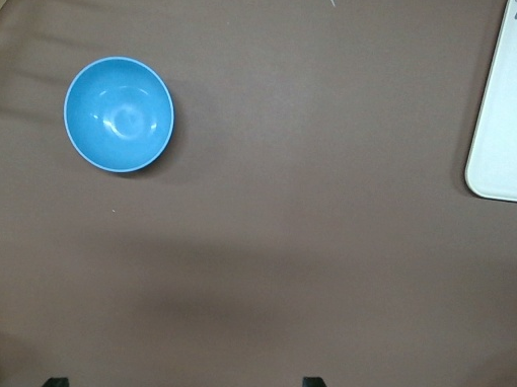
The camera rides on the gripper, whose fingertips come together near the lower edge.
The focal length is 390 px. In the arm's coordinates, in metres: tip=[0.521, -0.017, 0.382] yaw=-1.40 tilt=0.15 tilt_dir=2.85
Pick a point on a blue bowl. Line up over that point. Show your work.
Blue bowl: at (120, 115)
Spot straight below the gripper: (223, 220)
Offset right in the picture ≈ -0.132 m
Offset up in the picture ≈ 0.142 m
Picture right, in the arm's axes = (cos(yaw), sin(yaw)) = (cos(-1.40), sin(-1.40)) = (0.170, -0.985)
Picture up, in the arm's axes = (-sin(yaw), cos(yaw)) = (0.985, 0.170)
Move = offset right · picture right + offset up · picture up = -0.132 · (0.170, -0.985) + 0.142 · (0.985, 0.170) = (0.117, 0.154) m
New position = tip + move = (0.521, -0.017) + (0.117, 0.154) = (0.638, 0.137) m
Distance to move = √(0.117² + 0.154²) = 0.193 m
Lined up already (within 0.02 m)? 0.193 ≥ 0.02, so no
